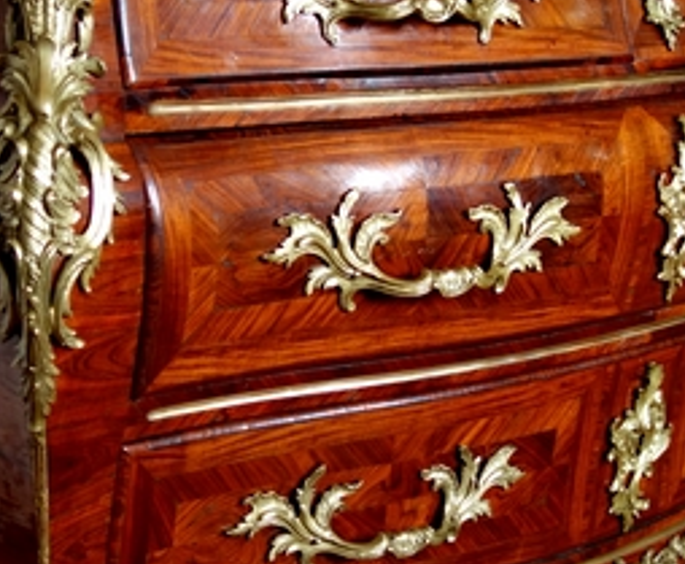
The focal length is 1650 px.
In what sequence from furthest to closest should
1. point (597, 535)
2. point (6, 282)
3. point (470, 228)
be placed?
1. point (597, 535)
2. point (470, 228)
3. point (6, 282)

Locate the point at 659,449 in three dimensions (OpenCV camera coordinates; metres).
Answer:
(0.29, 0.15, 1.52)

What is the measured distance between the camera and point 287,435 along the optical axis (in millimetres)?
1209

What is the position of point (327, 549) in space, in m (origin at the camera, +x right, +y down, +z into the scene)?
(-0.01, 0.20, 1.26)

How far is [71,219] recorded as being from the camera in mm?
1017

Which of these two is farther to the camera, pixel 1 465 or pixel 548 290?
pixel 548 290

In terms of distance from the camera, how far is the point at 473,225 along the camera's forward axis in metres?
1.27

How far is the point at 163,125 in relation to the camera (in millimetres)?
1087

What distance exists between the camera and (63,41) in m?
1.01

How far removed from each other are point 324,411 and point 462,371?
134 mm

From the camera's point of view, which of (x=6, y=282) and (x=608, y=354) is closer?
(x=6, y=282)

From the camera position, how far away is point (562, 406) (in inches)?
55.3

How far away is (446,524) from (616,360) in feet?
0.74

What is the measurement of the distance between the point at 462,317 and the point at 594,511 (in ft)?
0.97

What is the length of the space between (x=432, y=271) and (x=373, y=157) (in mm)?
103

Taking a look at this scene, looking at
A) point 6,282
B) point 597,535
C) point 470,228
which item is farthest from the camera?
point 597,535

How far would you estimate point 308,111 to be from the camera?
117 centimetres

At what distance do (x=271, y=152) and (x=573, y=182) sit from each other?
300 millimetres

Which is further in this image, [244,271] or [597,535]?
[597,535]

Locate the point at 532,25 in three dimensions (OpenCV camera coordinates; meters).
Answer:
(0.15, -0.20, 1.31)

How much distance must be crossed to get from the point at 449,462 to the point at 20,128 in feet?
1.61

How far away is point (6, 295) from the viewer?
1024mm

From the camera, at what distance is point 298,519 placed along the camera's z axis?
4.05ft
